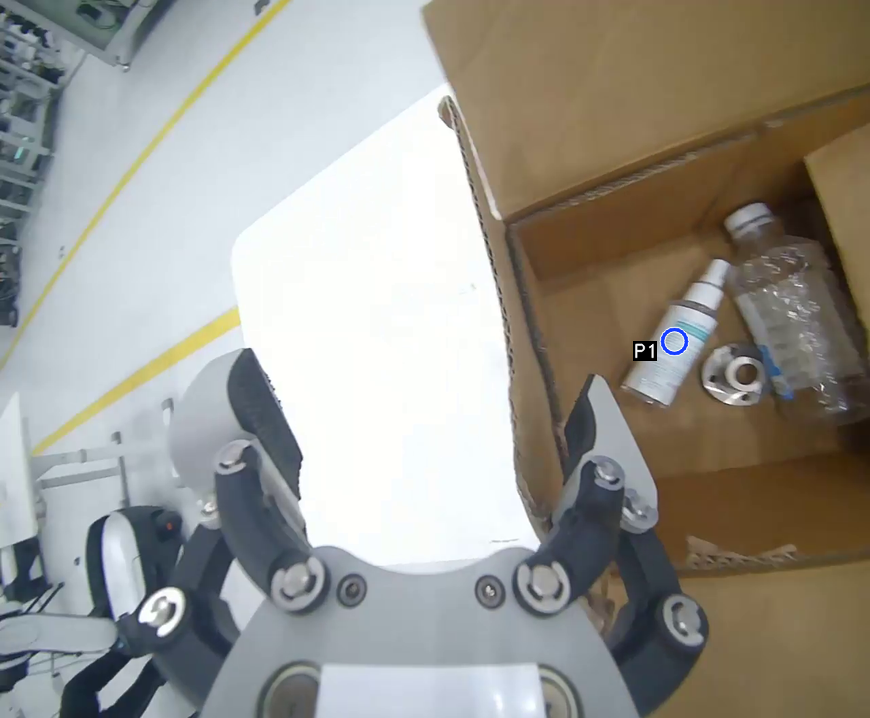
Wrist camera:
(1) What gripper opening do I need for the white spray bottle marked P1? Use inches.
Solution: 1.6
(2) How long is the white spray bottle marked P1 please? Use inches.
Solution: 5.4
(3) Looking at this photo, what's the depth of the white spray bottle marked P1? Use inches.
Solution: 10.8
